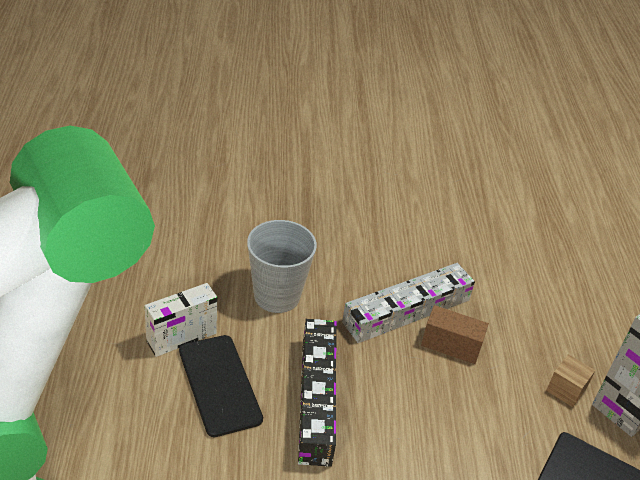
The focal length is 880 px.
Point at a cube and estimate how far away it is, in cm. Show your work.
Pixel: (570, 380)
Edges: (559, 398), (581, 362)
Size in pixels = √((581 − 559)² + (398 − 362)²) = 42 px
Actual size ≈ 5.5 cm
Distance from the camera = focal length × actual size / size in pixels = 880 × 5.5 / 42 = 115.2 cm
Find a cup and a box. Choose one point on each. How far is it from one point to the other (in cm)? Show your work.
Cup: pixel (281, 250), depth ≈ 120.9 cm
Box: pixel (406, 302), depth ≈ 117.8 cm
Gap across the image ≈ 18.2 cm
Depth gap = 120.9 − 117.8 = 3.1 cm
Total distance = √(gap across the image² + depth gap²) = √(18.2² + 3.1²) = 18.5 cm
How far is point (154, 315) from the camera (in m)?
1.077
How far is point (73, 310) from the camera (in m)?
0.714
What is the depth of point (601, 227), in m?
1.396
